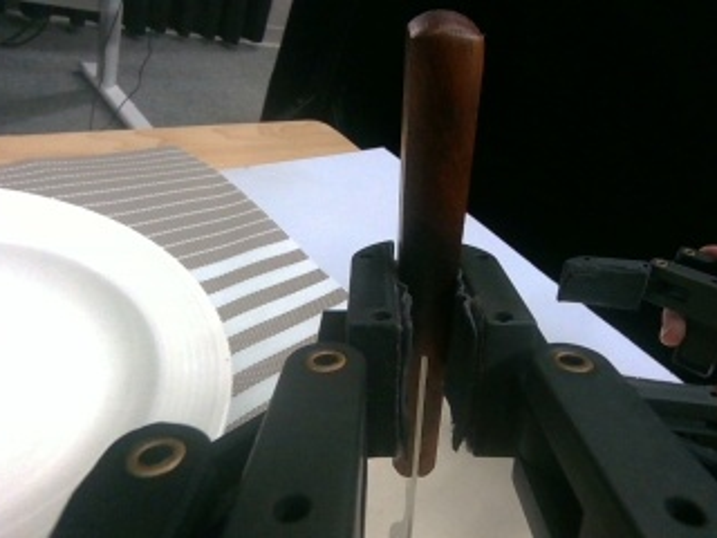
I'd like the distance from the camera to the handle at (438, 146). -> Around 80 mm.
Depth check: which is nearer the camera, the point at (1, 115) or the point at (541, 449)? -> The point at (541, 449).
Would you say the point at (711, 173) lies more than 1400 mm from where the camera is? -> No.
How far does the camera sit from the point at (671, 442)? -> Around 53 mm.
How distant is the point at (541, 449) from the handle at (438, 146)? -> Around 49 mm.
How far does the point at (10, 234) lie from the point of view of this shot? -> Around 244 mm.
